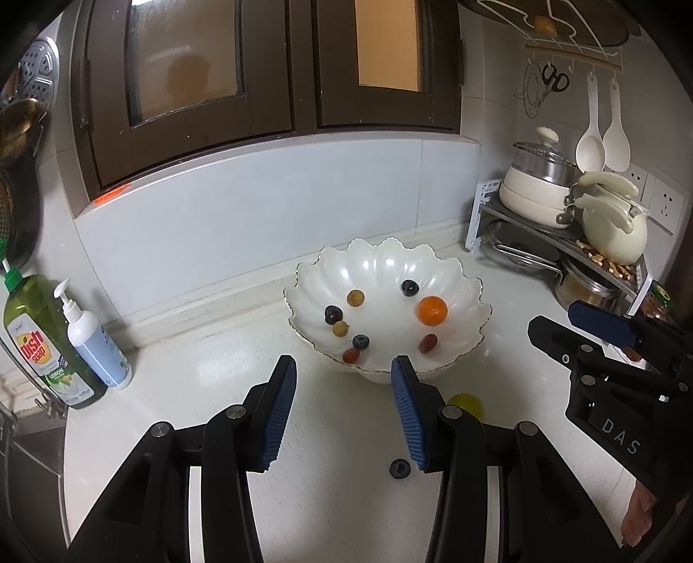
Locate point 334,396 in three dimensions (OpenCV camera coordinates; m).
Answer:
(-0.011, 0.126, 0.312)

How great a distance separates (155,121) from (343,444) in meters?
0.512

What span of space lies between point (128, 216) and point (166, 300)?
15.5 centimetres

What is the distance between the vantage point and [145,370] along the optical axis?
1.081 feet

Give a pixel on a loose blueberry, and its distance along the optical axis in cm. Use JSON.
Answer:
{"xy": [399, 469], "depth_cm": 22.3}

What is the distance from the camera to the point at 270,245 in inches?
16.18

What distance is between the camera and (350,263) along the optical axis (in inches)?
18.09

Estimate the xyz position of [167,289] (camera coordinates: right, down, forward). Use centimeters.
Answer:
(-28.3, -0.8, 36.0)

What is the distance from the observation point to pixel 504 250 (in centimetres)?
44.2

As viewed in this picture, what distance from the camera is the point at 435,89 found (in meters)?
0.425

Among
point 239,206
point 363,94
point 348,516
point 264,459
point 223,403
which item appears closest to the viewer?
point 264,459

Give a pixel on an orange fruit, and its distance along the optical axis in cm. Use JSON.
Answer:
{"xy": [432, 310], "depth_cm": 37.1}

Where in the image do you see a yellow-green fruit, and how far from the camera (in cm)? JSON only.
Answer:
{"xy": [470, 403], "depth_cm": 24.5}

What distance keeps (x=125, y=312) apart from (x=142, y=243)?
13.3cm

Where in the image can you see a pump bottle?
(93, 338)

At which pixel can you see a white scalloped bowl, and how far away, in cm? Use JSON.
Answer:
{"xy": [459, 277], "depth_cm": 39.9}

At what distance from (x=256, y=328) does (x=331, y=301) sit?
12.8 cm

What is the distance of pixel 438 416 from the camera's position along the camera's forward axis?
74 millimetres

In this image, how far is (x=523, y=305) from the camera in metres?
0.422

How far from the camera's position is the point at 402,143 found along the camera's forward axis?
40.6 centimetres

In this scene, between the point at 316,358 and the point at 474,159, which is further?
the point at 474,159

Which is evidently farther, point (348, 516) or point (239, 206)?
point (239, 206)
